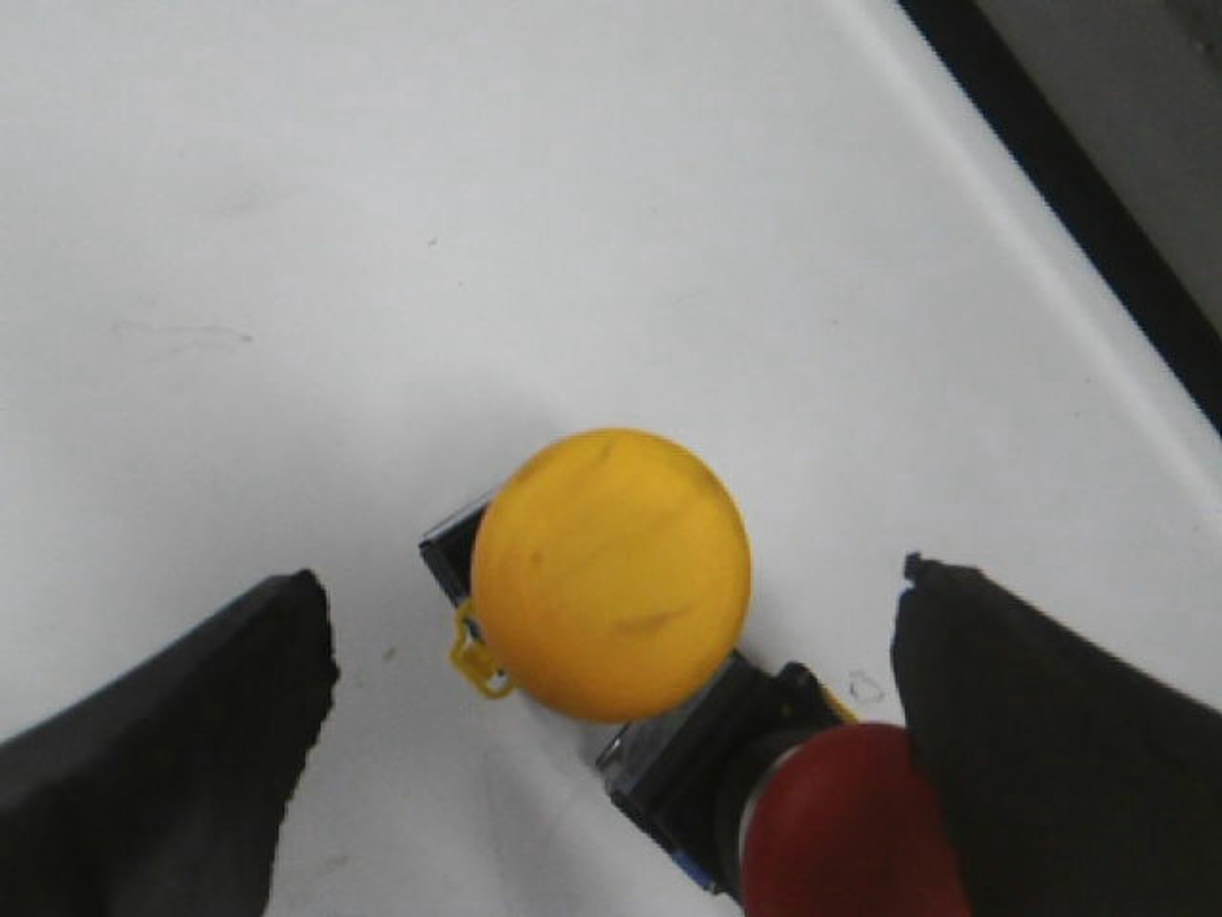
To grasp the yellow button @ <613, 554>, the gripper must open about 3.9 centimeters.
